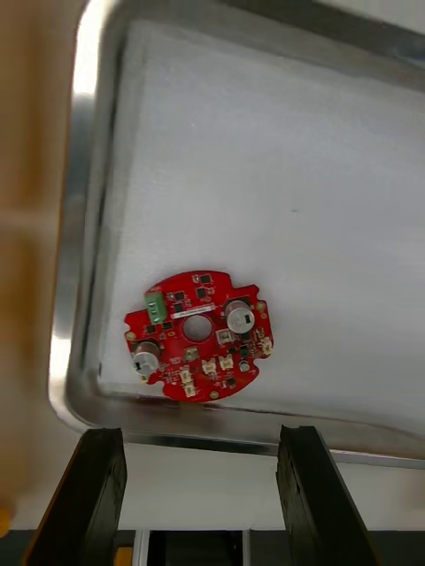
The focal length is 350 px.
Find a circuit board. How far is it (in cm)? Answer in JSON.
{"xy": [199, 336], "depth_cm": 22.4}
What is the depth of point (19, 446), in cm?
25.6
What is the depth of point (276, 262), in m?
0.216
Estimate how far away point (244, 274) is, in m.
0.217
